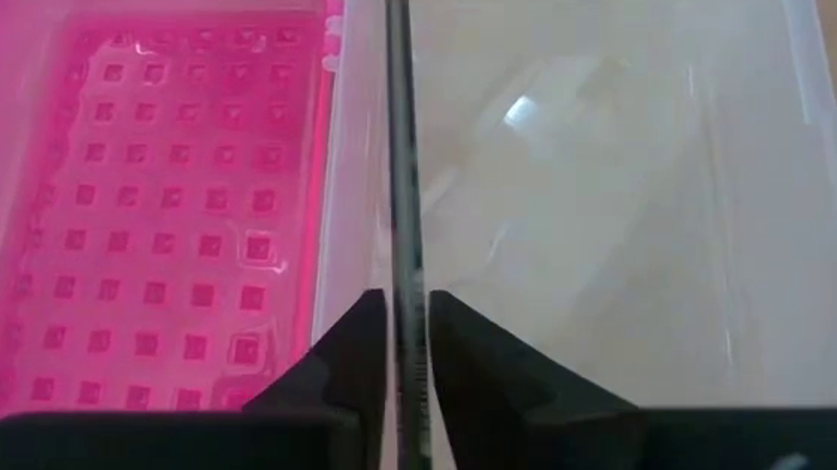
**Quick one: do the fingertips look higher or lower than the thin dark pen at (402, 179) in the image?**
In the image, the fingertips appear lower than the thin dark pen at (402, 179).

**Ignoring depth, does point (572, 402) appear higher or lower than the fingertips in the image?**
Point (572, 402) is lower in the image.

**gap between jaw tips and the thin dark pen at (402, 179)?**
That's about 0.031 m.

